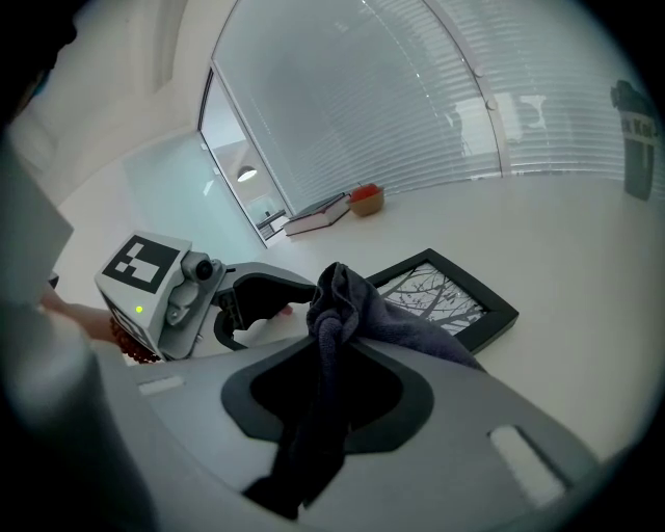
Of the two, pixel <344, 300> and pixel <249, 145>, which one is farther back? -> pixel <249, 145>
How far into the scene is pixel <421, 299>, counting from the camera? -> 5.1 inches
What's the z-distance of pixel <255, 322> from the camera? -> 8.7 inches
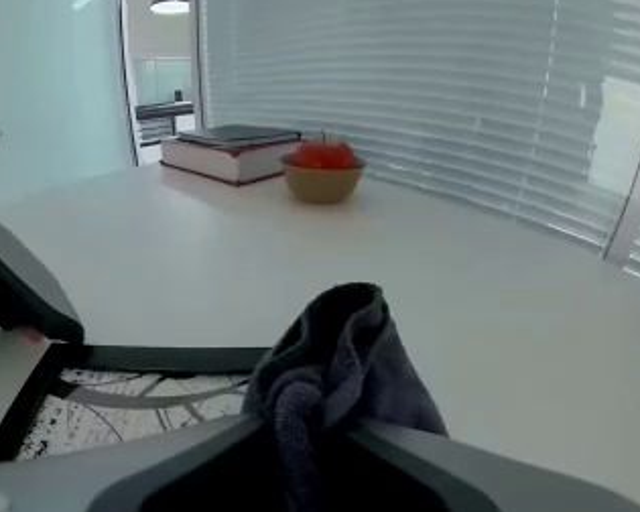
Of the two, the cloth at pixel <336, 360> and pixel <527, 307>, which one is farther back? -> pixel <527, 307>
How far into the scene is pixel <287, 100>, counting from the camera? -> 27.2 inches
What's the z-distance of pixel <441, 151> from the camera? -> 19.4 inches
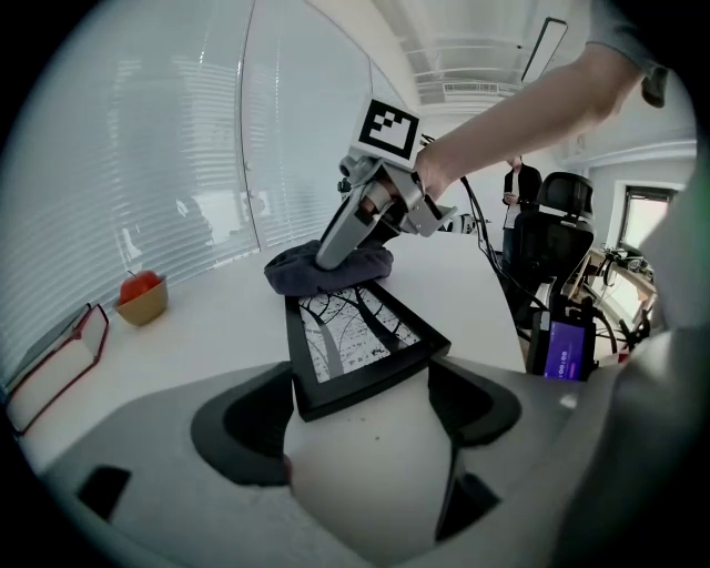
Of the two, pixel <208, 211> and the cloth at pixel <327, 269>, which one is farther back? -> pixel <208, 211>
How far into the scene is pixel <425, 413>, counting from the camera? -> 3.4 inches
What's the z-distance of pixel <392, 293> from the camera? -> 8.8 inches
